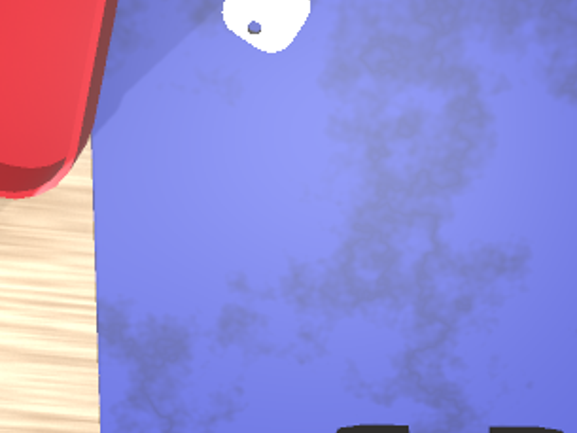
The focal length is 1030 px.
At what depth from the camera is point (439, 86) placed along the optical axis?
300mm

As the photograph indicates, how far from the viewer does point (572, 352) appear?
0.335 m

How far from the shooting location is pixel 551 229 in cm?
31.7

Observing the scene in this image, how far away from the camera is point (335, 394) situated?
34.8 cm

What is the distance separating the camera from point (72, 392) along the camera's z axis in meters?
0.352

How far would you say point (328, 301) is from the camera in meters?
0.332

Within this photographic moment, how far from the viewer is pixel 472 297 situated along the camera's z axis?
32.9 centimetres

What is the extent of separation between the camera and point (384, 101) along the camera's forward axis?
0.303 m

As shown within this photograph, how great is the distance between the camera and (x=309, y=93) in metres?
0.304
